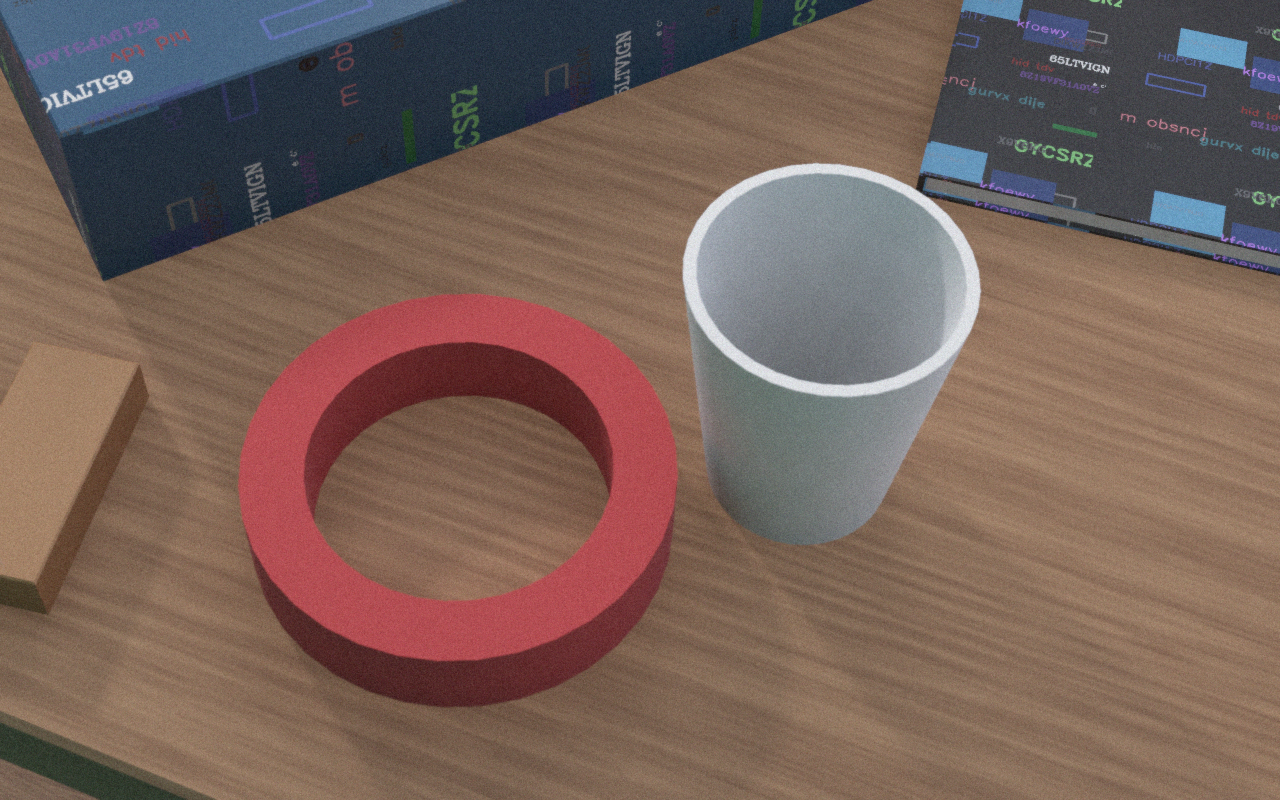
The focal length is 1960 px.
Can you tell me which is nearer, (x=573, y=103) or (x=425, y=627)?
(x=425, y=627)

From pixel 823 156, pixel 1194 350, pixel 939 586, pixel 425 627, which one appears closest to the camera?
pixel 425 627

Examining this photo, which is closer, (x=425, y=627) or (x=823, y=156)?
(x=425, y=627)

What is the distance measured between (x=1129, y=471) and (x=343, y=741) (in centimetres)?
21.5

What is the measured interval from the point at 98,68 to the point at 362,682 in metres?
0.17

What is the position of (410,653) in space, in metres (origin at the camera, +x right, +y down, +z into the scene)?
(-0.053, 0.058, 0.452)

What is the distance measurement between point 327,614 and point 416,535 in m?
0.05

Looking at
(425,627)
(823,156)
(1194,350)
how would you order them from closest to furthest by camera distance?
(425,627)
(1194,350)
(823,156)

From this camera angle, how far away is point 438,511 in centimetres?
50.2

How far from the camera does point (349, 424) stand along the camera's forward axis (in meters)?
0.51

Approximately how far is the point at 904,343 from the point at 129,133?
20.5 cm

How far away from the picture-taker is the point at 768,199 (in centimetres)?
46.9

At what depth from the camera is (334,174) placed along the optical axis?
0.55m

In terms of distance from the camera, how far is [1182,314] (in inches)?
21.56

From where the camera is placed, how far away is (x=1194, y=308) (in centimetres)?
54.9

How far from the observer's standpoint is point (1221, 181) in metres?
0.56

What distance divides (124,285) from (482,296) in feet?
0.34

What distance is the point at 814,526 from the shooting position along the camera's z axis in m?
0.49

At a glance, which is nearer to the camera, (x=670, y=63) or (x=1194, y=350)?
(x=1194, y=350)

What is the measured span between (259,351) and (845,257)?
16.2 cm

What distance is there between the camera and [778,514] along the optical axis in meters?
0.49

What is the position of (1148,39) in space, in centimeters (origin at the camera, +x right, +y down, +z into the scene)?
(15.5, -11.0, 59.7)

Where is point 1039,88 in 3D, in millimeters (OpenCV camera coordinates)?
(119, -93, 584)
